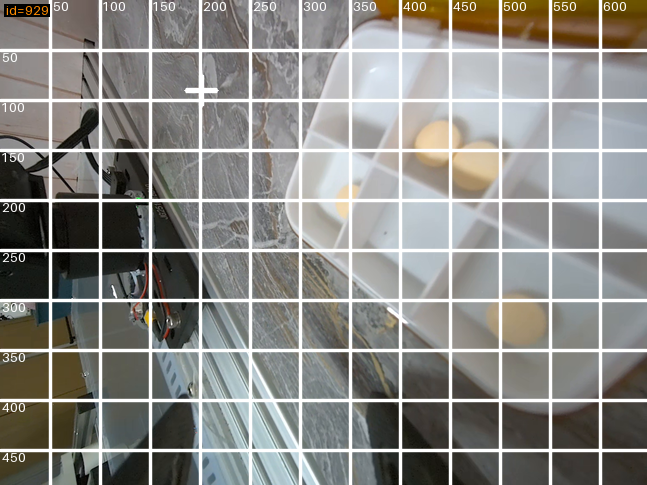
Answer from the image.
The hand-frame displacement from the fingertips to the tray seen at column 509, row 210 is 58 millimetres right, 63 millimetres up and 8 millimetres forward.
